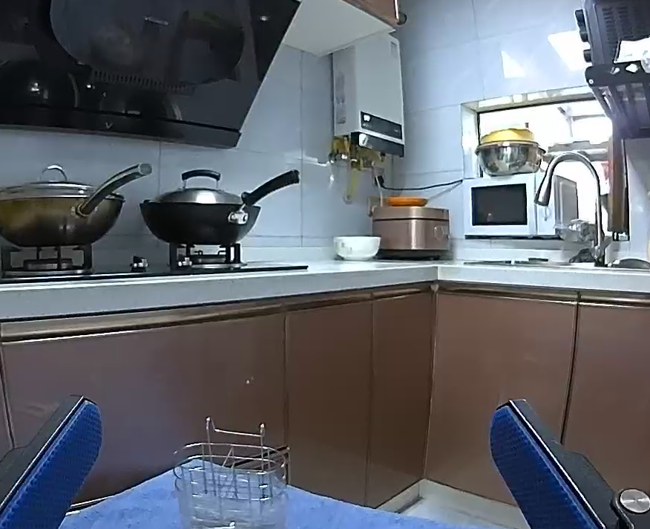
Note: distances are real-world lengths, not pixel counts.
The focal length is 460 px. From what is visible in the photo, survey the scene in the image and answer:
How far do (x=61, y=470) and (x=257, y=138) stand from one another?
1.581 m

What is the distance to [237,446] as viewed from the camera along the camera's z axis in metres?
0.850

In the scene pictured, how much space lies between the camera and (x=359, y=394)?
3.706ft

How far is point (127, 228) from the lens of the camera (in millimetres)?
1240

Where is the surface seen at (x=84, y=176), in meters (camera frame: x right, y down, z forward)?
(-0.670, -0.248, 1.137)

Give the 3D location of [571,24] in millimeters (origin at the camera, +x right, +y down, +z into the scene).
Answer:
(1030, -977, 1495)

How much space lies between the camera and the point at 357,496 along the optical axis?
115.1 centimetres

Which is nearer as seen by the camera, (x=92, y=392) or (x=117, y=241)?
(x=92, y=392)

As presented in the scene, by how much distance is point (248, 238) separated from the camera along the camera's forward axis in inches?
61.42

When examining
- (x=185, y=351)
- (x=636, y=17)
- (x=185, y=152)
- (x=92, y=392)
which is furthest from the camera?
(x=185, y=152)

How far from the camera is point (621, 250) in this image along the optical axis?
1.411 metres

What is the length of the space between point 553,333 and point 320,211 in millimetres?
1023

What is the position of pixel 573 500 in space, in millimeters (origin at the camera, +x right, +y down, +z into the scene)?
(52, 48, 74)

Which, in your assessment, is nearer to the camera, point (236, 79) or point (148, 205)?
point (148, 205)

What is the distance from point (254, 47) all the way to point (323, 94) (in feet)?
2.082

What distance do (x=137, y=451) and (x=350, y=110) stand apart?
148.4cm

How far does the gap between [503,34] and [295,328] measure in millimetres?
1601

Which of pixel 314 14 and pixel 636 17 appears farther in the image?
pixel 314 14

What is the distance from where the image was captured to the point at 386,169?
2.097 meters

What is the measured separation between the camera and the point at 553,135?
166.1cm

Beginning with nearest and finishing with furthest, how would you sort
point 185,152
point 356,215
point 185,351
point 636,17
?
1. point 185,351
2. point 636,17
3. point 185,152
4. point 356,215

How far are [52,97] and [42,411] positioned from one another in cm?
80.7

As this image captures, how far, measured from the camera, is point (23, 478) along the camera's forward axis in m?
0.073
